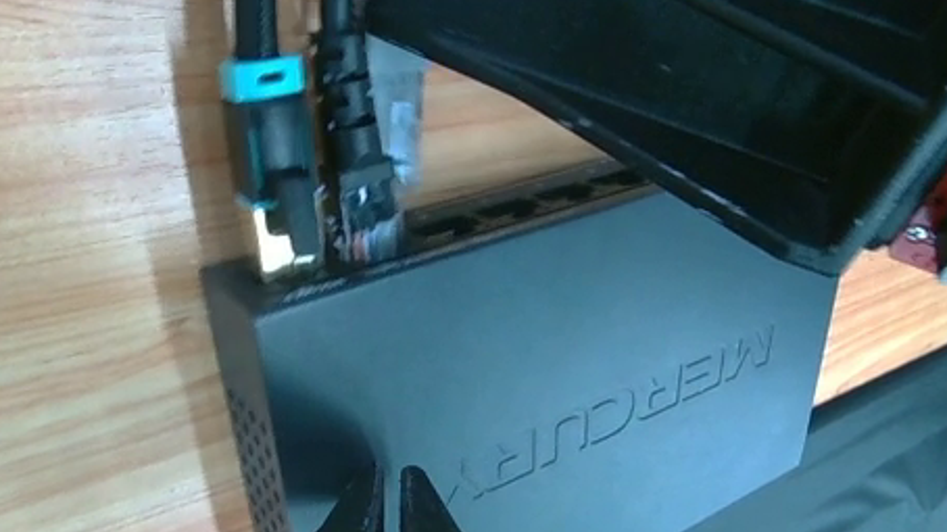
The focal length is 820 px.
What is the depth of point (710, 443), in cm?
20.6
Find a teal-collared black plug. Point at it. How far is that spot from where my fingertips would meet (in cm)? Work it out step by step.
Where the fingertips would meet: pixel (389, 487), depth: about 14.9 cm
Teal-collared black plug: pixel (268, 109), depth: about 12.3 cm
Forward = object depth - fingertip depth = 12.3 - 14.9 = -2.6 cm
Right of the fingertips: about -1.8 cm
Down from the fingertips: about -6.1 cm
Distance = sqrt(forward^2 + right^2 + down^2) = sqrt((-2.6)^2 + (-1.8)^2 + (-6.1)^2) = 6.9 cm
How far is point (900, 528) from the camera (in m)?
0.35
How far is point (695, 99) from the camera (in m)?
0.11
